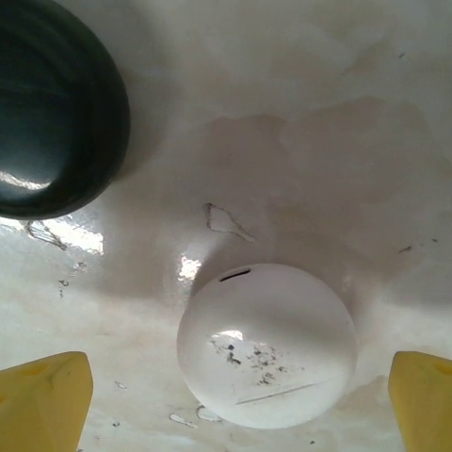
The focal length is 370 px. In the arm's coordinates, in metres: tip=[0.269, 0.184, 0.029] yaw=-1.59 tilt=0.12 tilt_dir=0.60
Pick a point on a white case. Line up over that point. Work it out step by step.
White case: pixel (266, 346)
Going straight down, the gripper lands at: (241, 365)
Gap right in the image ≈ 0.006 m
Gap up in the image ≈ 0.006 m
Image right, in the arm's axes = (cos(yaw), sin(yaw)) = (cos(-1.59), sin(-1.59)) = (-0.019, -1.000)
Image up, in the arm's axes = (-sin(yaw), cos(yaw)) = (1.000, -0.019)
Move = gap right × image right + gap up × image up = 0.006 × (-0.019, -1.000) + 0.006 × (1.000, -0.019) = (0.006, -0.006) m
Goal = tip + move = (0.269, 0.184) + (0.006, -0.006) = (0.275, 0.178) m
Distance to move = √(0.006² + (-0.006)²) = 0.008 m
Lined up before moving (within 0.02 m)? 0.008 < 0.02, so yes
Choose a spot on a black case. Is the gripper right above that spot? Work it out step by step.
Black case: pixel (26, 107)
Going straight down, the gripper lands at: (241, 365)
Gap right in the image ≈ -0.043 m
Gap up in the image ≈ 0.063 m
Image right, in the arm's axes = (cos(yaw), sin(yaw)) = (cos(-1.59), sin(-1.59)) = (-0.019, -1.000)
Image up, in the arm's axes = (-sin(yaw), cos(yaw)) = (1.000, -0.019)
Move = gap right × image right + gap up × image up = -0.043 × (-0.019, -1.000) + 0.063 × (1.000, -0.019) = (0.064, 0.042) m
Goal = tip + move = (0.269, 0.184) + (0.064, 0.042) = (0.333, 0.226) m
Distance to move = √(0.064² + 0.042²) = 0.077 m
Lined up (within 0.02 m)? 0.077 ≥ 0.02, so no
